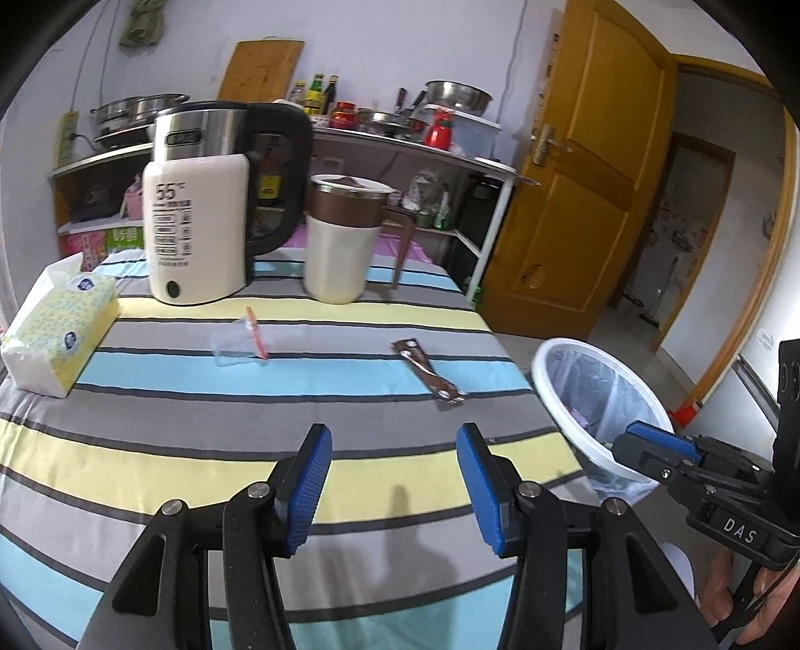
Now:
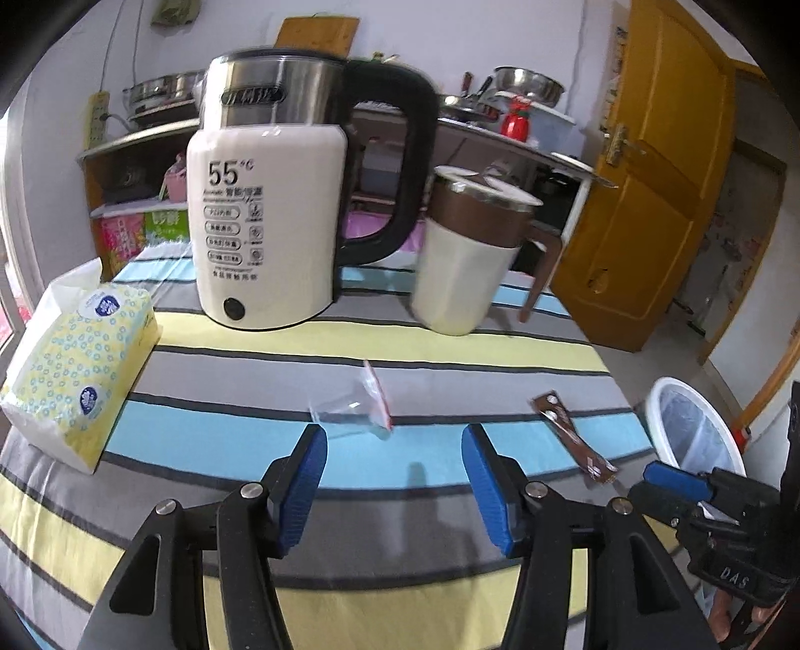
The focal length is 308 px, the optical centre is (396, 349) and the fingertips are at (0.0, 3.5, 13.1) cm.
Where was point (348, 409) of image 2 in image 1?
[240, 348]
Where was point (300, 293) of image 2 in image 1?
[219, 276]
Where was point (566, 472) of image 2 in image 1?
[417, 397]
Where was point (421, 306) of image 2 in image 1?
[311, 284]
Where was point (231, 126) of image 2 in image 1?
[171, 159]
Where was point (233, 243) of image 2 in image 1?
[172, 240]
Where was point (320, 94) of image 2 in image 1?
[231, 132]
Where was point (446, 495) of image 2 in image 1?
[302, 401]
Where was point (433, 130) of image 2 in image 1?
[309, 150]
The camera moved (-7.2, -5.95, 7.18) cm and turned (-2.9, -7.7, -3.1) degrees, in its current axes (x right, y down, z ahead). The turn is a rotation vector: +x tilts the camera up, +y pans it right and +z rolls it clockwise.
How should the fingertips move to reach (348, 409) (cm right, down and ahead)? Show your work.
Same point in image 1: (240, 348)
Lens distortion: small
Corrected for the turn = (240, 348) rotated by (2.9, 7.7, 3.1) degrees = (289, 326)
Parallax in y = 326 - 409 = -83 px
Pixels from centre = 326 - 349 = -23 px
Depth = (focal length · move down - pixels from centre · move ahead) / parallax = (308 · (-5.95) - (-23) · 7.18) / (-83) = (-1832.6 - (-165.14)) / (-83) = -1667.46 / (-83) = 20.1 cm
Right of the camera = (x - centre x) · depth / focal length = (348 - 396) · 20.1 / 308 = -3.1 cm
Down from the camera = (y - centre y) · depth / focal length = (409 - 349) · 20.1 / 308 = 3.9 cm
From the fingertips = (right, down, depth) - fingertips = (-3.1, 3.9, 20.1) - (0.0, 3.5, 13.1) = (-3.1, 0.4, 7.0) cm
Would the fingertips close on that exact spot? no
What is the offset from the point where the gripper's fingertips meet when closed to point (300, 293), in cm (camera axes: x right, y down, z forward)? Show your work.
Same point in image 1: (219, 276)
Lens distortion: too large to triangulate
Depth by eye ≈ 23.9 cm
Right of the camera ≈ -7.8 cm
Down from the camera ≈ -4.5 cm
From the fingertips = (right, down, depth) - fingertips = (-7.8, -4.5, 23.9) - (0.0, 3.5, 13.1) = (-7.8, -8.0, 10.8) cm
Would the fingertips close on that exact spot? no
